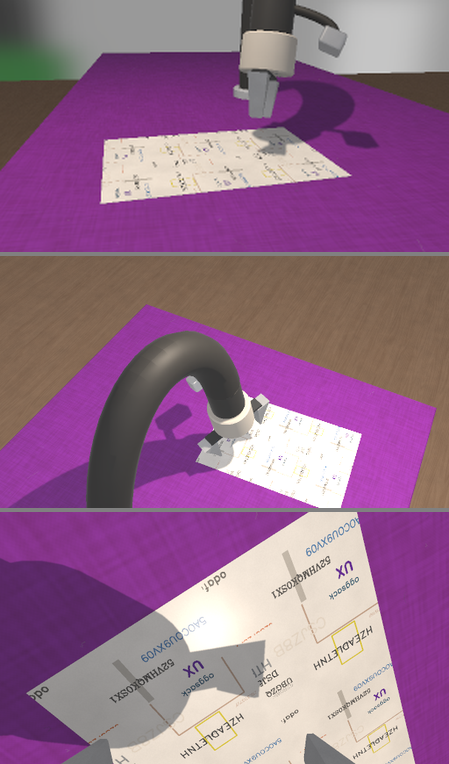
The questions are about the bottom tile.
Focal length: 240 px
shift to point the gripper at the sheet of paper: 2.6 cm right, 1.8 cm up
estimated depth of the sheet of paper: 16.4 cm
